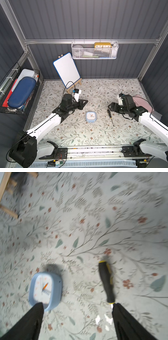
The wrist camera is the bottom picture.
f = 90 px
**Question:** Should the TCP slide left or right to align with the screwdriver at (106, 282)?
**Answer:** Pretty sure it's right.

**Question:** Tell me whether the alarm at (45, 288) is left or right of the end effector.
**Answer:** The answer is left.

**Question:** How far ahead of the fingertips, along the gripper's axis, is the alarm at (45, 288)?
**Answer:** Approximately 14.8 cm.

